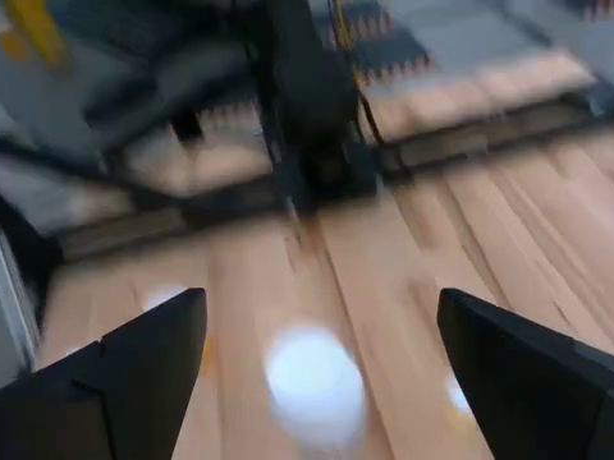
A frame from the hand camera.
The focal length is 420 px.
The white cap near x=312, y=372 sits thirty-eight centimetres from the camera.
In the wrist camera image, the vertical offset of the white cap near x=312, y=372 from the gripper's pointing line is twenty centimetres down.
